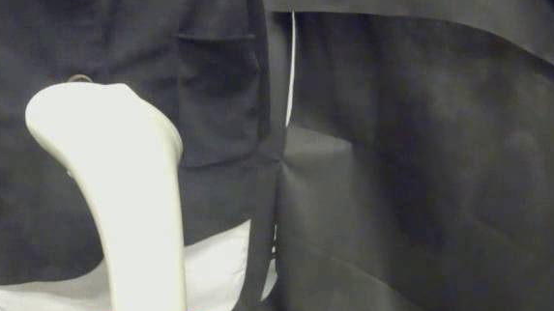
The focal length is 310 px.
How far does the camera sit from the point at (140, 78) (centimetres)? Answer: 24.5
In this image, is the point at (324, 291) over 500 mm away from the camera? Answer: yes
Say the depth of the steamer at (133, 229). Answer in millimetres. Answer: 114
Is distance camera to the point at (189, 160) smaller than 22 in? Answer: yes
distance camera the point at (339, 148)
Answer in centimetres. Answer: 89.1
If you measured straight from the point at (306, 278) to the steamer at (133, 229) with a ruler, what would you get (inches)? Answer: 41.0
